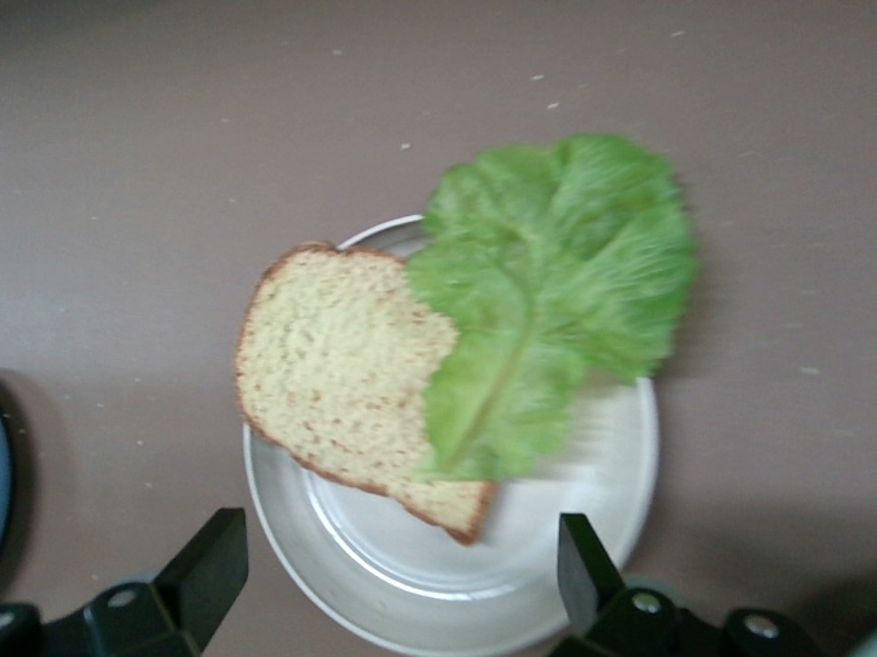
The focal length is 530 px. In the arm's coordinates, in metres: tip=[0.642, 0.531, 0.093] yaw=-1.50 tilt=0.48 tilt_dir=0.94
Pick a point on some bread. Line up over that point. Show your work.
Bread: pixel (335, 377)
Spot straight below the gripper: (479, 495)
Error right in the picture ≈ -0.063 m
Error up in the picture ≈ 0.054 m
Picture right, in the arm's axes = (cos(yaw), sin(yaw)) = (cos(-1.50), sin(-1.50)) = (0.071, -0.997)
Picture up, in the arm's axes = (-sin(yaw), cos(yaw)) = (0.997, 0.071)
Move = error right × picture right + error up × picture up = -0.063 × (0.071, -0.997) + 0.054 × (0.997, 0.071) = (0.049, 0.067) m
Target = tip + move = (0.642, 0.531) + (0.049, 0.067) = (0.691, 0.598) m
Distance to move = √(0.049² + 0.067²) = 0.083 m
Lined up to begin with (within 0.02 m)? 0.083 ≥ 0.02, so no
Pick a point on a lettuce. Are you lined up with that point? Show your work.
Lettuce: pixel (548, 294)
Spot straight below the gripper: (479, 495)
Error right in the picture ≈ 0.037 m
Error up in the picture ≈ 0.083 m
Picture right, in the arm's axes = (cos(yaw), sin(yaw)) = (cos(-1.50), sin(-1.50)) = (0.071, -0.997)
Picture up, in the arm's axes = (-sin(yaw), cos(yaw)) = (0.997, 0.071)
Move = error right × picture right + error up × picture up = 0.037 × (0.071, -0.997) + 0.083 × (0.997, 0.071) = (0.085, -0.031) m
Target = tip + move = (0.642, 0.531) + (0.085, -0.031) = (0.727, 0.500) m
Distance to move = √(0.085² + (-0.031)²) = 0.090 m
Lined up (within 0.02 m)? 0.090 ≥ 0.02, so no
